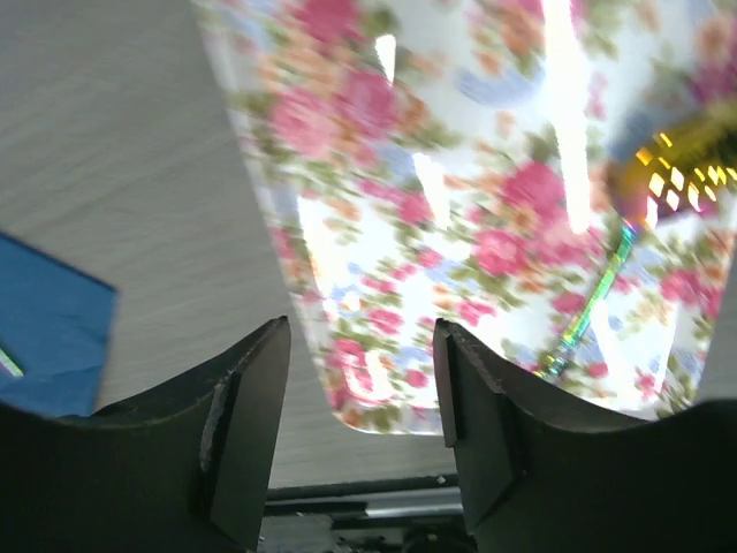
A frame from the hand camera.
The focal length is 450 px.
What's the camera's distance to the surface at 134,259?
29cm.
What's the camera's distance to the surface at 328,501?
40cm.
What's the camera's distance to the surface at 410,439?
34cm.
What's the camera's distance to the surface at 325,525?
42cm.
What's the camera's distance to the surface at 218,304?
30cm.
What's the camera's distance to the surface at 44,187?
27cm.
